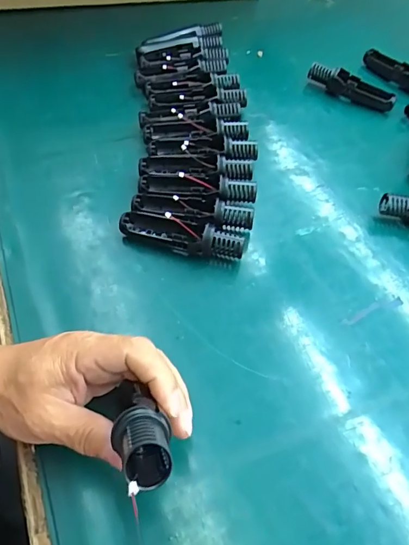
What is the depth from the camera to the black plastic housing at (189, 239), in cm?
41.1
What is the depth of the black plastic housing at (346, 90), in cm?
57.6
